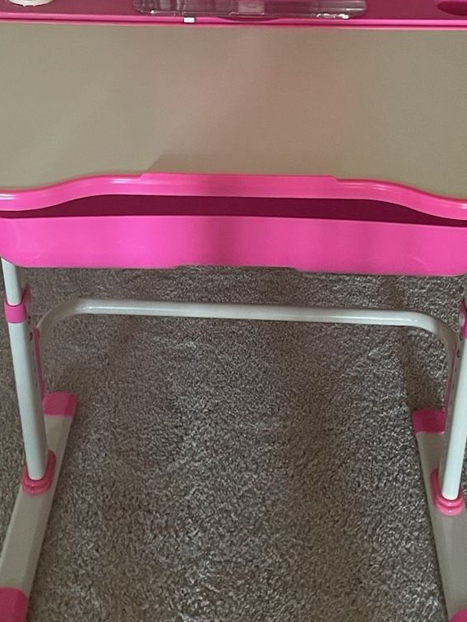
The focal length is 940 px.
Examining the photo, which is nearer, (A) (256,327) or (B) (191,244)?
(B) (191,244)

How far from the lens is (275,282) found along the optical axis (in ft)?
6.48

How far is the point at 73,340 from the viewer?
1842 millimetres

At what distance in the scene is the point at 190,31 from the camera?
1.19 meters

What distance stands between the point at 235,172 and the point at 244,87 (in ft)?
0.62

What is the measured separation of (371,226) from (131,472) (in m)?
0.73

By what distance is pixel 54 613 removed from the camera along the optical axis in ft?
4.58

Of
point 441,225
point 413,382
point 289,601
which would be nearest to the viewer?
point 441,225

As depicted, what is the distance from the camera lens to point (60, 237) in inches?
42.2

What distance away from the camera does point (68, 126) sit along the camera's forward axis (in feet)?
3.26

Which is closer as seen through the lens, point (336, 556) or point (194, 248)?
point (194, 248)

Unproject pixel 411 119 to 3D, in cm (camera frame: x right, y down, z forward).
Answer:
(19, -21, 100)

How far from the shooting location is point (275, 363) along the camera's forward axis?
1790 mm

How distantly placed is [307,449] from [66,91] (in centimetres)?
81

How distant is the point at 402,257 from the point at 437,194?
0.19 metres

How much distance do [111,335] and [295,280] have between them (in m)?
0.41

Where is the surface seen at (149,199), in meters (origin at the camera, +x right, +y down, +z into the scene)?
(-0.10, -0.13, 1.10)

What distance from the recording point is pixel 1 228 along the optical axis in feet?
3.45

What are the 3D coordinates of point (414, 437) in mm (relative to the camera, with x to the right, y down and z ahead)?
(310, 213, 1658)

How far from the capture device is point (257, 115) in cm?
101

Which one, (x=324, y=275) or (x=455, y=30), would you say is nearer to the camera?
(x=455, y=30)

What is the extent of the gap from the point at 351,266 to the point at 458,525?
1.90ft

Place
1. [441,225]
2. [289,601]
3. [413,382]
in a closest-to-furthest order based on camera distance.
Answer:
[441,225] < [289,601] < [413,382]
